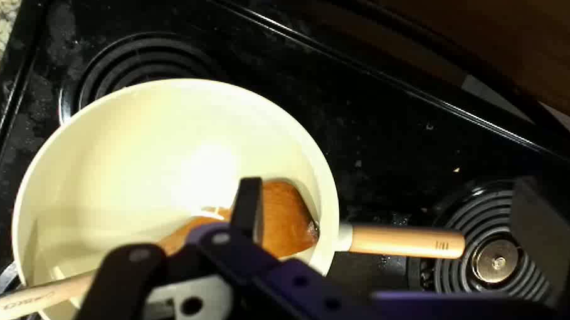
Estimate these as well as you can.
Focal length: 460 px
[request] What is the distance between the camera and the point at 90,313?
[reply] about 9.1 cm
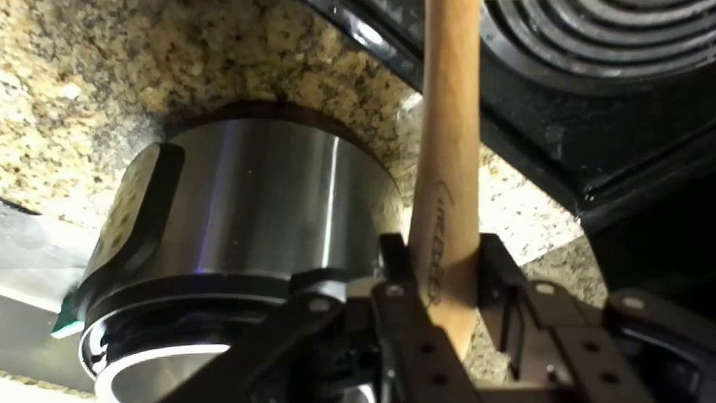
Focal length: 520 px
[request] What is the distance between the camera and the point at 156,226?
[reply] about 33.1 cm
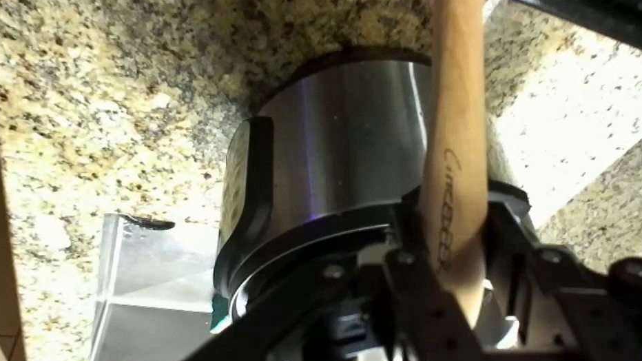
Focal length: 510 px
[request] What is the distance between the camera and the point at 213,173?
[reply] about 53.3 cm
